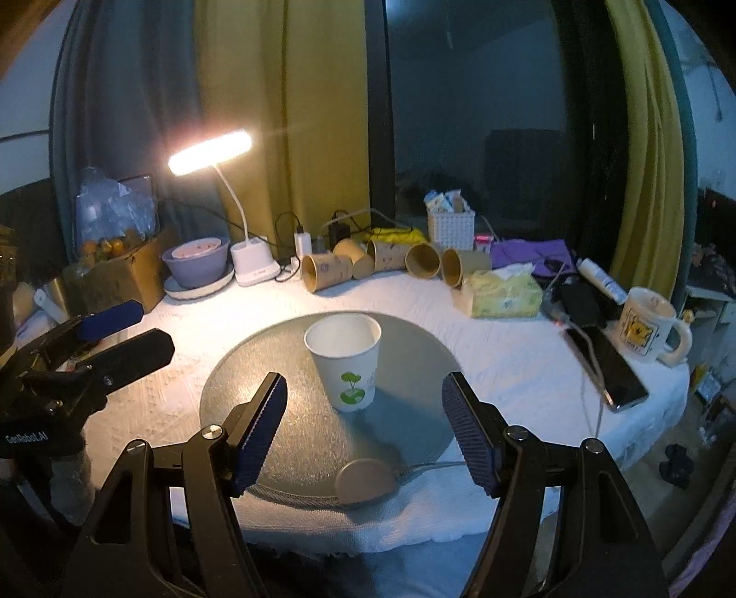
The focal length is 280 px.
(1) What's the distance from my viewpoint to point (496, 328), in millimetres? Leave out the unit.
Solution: 390
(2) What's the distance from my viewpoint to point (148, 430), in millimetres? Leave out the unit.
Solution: 232
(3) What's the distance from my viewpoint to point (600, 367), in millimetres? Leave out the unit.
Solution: 263
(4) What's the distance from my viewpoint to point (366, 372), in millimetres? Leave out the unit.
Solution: 251
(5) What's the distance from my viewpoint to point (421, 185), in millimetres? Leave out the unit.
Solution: 702
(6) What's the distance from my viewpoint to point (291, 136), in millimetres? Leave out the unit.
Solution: 514
